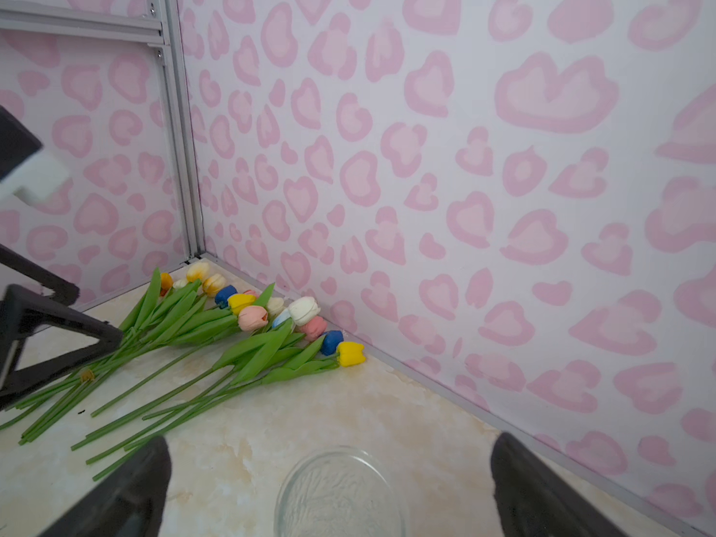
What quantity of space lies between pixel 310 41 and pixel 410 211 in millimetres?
254

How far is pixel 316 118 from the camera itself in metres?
0.472

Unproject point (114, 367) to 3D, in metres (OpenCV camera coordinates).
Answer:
(-0.340, 0.128, 0.422)

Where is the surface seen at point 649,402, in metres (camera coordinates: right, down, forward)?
(0.316, 0.137, 0.386)

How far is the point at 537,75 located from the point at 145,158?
25.09 inches

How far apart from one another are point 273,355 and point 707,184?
0.476 meters

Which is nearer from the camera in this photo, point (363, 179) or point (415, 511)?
point (415, 511)

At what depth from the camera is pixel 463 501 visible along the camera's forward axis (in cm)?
36.9

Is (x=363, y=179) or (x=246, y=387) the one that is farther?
(x=363, y=179)

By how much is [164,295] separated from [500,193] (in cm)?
54.9

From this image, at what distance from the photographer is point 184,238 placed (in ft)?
2.349

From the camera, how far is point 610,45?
0.304 meters

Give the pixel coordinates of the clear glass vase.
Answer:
[338,450]

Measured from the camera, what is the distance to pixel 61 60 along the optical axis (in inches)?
17.41

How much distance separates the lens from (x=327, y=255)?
0.551 m

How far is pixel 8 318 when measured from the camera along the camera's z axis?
15.4cm

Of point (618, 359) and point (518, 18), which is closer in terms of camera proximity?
point (518, 18)

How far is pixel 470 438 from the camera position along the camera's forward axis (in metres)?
0.434
